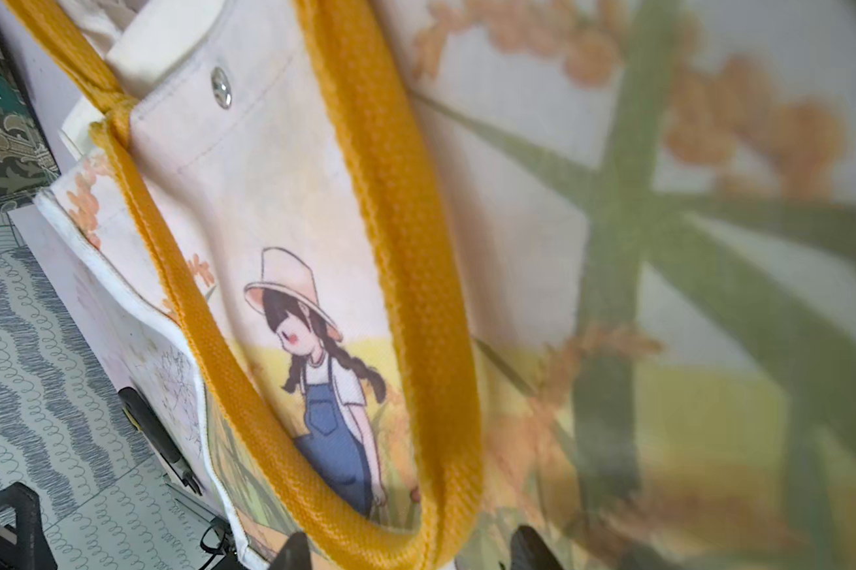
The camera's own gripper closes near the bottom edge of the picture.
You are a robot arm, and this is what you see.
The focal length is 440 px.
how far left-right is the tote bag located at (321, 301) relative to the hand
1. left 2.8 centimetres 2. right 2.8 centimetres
1
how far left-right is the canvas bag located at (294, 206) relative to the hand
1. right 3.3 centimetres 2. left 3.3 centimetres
2
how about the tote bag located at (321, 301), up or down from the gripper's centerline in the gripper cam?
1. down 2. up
2
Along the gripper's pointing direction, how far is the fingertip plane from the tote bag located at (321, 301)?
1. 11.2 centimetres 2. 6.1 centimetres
2
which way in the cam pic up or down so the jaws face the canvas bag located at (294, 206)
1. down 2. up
2
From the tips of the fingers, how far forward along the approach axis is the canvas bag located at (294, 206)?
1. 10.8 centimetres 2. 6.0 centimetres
2
